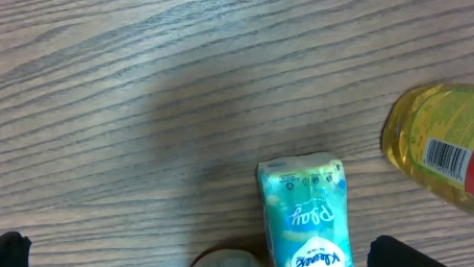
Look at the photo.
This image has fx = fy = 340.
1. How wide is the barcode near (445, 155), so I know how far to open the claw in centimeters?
Roughly 1.5 cm
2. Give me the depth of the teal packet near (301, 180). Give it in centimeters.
Roughly 20.4 cm
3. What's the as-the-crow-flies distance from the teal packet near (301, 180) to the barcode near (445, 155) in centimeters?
Roughly 7.4 cm
